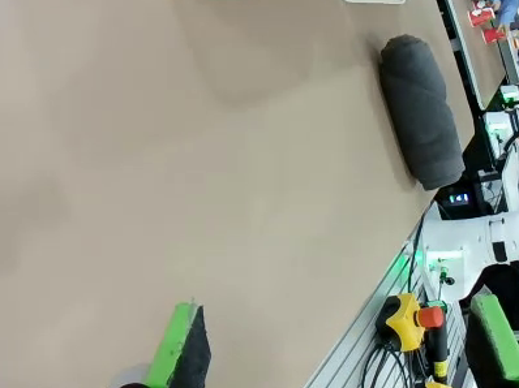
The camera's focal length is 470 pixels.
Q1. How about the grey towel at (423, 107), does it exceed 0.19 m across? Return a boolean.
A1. False

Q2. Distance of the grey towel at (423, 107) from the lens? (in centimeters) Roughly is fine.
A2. 61 cm.

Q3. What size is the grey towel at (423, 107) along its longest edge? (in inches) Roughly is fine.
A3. 8 in.

